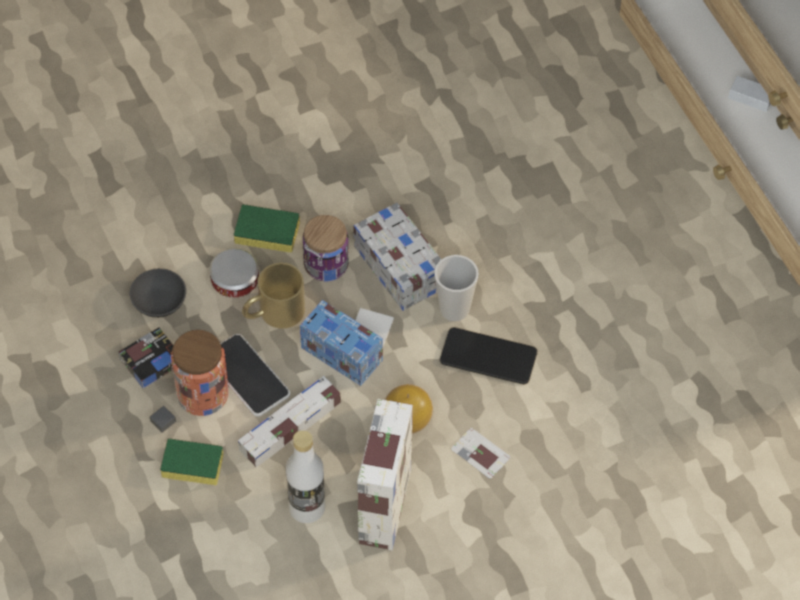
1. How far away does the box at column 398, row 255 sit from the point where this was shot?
3.93 metres
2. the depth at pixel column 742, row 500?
3.76 metres
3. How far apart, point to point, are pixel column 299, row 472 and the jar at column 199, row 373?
0.26 metres
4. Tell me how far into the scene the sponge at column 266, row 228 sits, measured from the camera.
4.01 metres
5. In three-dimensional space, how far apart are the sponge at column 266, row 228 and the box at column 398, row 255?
0.25 metres
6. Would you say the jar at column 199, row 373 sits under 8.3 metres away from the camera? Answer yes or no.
Yes
